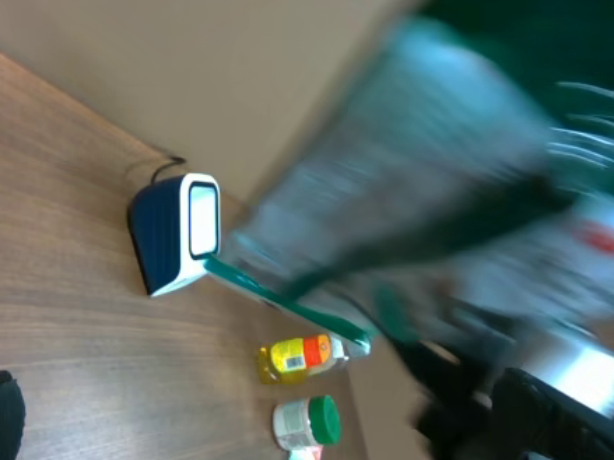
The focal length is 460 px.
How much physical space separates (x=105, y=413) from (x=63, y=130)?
10.63 inches

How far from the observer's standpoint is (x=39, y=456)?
29.9 centimetres

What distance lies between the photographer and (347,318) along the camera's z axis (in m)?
0.237

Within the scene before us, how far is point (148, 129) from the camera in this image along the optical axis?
53.7 cm

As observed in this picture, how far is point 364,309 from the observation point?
22.6 cm

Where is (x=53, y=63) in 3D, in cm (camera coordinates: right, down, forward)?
(-24.2, -15.9, 41.0)

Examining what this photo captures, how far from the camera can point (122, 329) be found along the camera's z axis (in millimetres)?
417

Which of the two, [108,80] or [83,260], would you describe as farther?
[108,80]

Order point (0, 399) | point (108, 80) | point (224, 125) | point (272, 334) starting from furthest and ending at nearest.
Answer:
point (272, 334)
point (224, 125)
point (108, 80)
point (0, 399)

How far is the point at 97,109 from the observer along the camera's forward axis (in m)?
0.482

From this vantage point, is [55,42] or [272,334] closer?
[55,42]

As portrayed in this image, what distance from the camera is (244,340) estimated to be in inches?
25.27

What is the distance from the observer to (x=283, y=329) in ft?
2.583

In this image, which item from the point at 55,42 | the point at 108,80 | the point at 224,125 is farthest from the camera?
the point at 224,125

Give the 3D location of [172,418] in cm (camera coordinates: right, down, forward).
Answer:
(-13.6, 19.1, 44.5)

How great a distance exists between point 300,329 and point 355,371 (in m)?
0.303

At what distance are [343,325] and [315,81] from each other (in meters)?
0.372

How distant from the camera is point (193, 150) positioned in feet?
1.984

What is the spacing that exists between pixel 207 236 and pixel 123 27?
22.0cm

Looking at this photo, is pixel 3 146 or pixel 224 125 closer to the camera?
pixel 3 146

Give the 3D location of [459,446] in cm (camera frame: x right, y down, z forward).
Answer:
(7.3, 10.4, 22.4)

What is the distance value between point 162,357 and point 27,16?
34.2 centimetres

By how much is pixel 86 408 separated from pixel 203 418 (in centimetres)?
17.2
